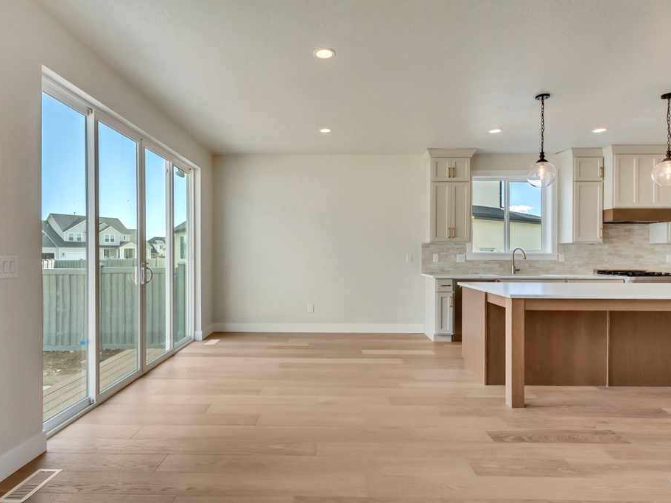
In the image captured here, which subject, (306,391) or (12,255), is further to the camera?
(306,391)

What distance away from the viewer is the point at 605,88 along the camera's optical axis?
3281 mm

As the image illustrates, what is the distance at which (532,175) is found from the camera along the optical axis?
341cm

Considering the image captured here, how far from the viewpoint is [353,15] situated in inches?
89.6

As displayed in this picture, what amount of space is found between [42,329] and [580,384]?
3.93 m

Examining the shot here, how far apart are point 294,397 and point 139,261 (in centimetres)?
180

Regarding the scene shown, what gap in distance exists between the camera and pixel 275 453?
219 cm

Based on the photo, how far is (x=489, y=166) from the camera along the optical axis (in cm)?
556

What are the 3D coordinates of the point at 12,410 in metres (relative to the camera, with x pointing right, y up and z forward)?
(-1.62, -0.79, 1.96)

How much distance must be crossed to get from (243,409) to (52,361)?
124 cm

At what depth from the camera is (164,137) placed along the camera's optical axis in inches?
152

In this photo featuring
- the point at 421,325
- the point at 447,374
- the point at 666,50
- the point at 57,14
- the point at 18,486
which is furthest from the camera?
the point at 421,325

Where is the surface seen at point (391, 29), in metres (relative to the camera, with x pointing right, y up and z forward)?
(0.34, 1.34, 2.42)

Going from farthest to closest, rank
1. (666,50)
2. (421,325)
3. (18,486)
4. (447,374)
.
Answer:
(421,325) → (447,374) → (666,50) → (18,486)

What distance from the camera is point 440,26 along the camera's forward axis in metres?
2.41

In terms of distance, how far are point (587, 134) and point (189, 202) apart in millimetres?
4739

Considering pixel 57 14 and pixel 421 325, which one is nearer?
pixel 57 14

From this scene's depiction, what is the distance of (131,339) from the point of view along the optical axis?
3.43 meters

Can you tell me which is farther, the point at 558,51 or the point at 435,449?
the point at 558,51

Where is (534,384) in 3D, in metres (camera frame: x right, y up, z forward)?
(1.67, -1.12, 3.42)

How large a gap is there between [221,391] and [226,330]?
2488 mm

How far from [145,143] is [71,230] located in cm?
137

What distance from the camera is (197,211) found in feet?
16.5
